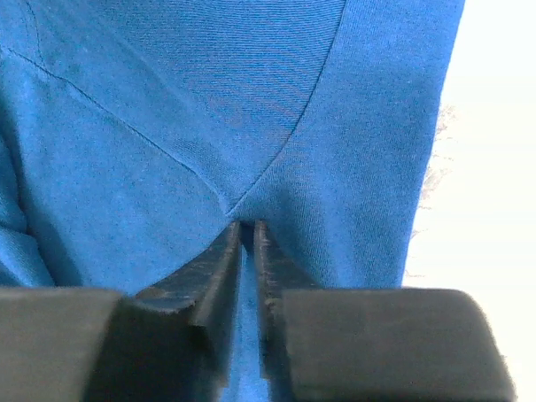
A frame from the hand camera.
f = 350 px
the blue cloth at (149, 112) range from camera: 155 millimetres
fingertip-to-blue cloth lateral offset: 44 millimetres left
